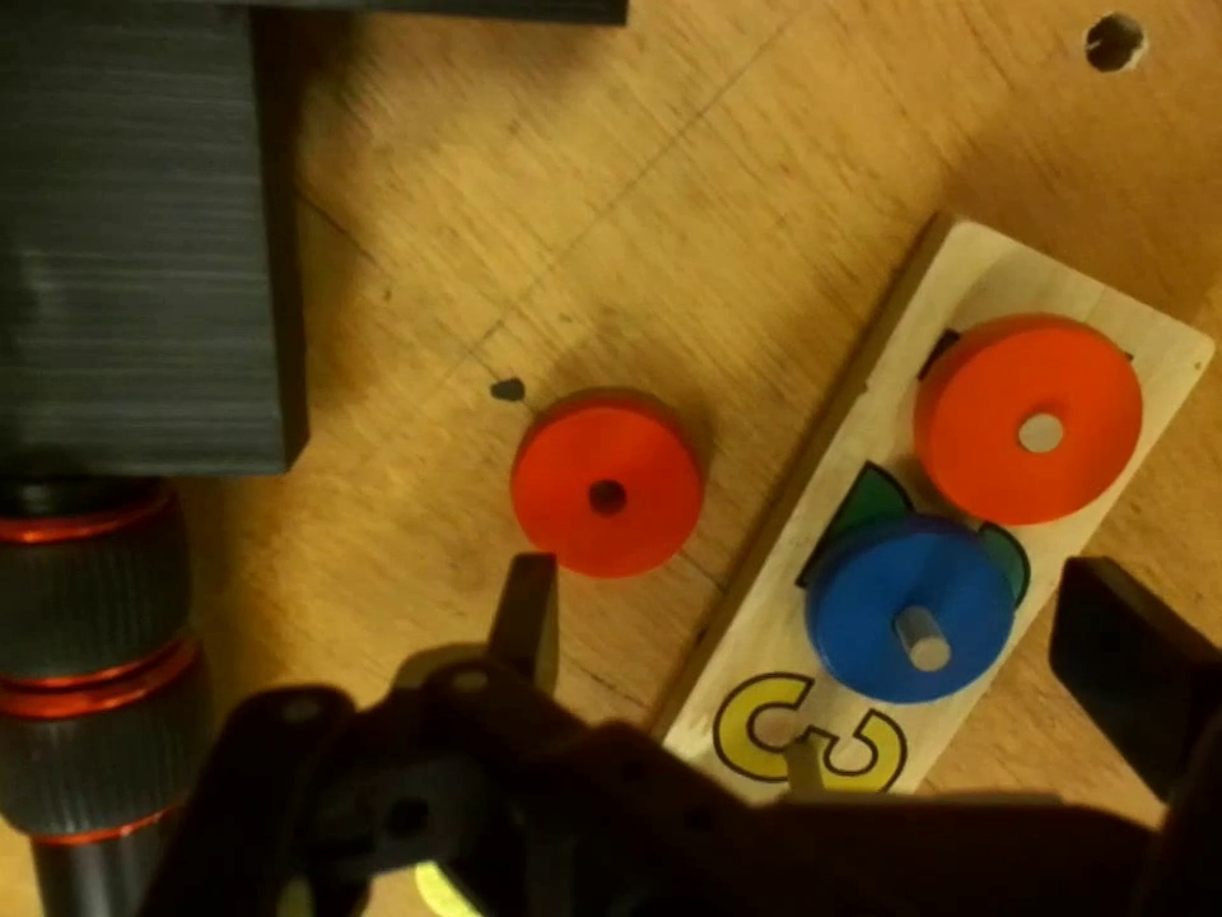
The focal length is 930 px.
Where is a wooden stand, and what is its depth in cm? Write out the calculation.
Location: (759, 698)
Opposite edges: (799, 461), (1041, 607)
Size in the image = √((1041 − 799)² + (607 − 461)²) = 283 px
Actual size ≈ 5.5 cm
Depth = focal length × actual size ÷ size in the image = 930 × 5.5 ÷ 283 = 18.1 cm
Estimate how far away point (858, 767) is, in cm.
19.3
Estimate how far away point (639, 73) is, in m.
0.159
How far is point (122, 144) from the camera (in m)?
0.130
